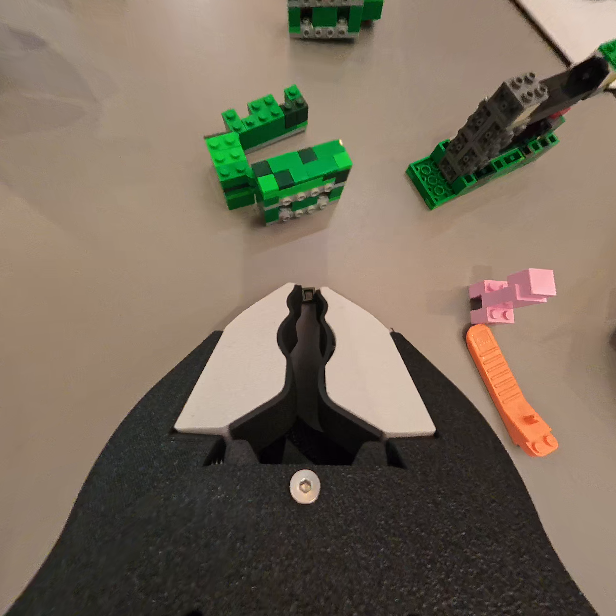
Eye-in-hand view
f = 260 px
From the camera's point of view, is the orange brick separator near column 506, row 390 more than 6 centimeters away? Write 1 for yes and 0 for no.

1

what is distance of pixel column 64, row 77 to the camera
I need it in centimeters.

15.7 centimeters

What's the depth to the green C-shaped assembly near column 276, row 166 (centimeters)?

12.5 centimeters

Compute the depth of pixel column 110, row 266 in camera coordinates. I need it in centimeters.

13.9 centimeters

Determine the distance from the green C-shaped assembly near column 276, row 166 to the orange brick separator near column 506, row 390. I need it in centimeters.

17.0 centimeters

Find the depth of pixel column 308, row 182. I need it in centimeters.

12.9 centimeters

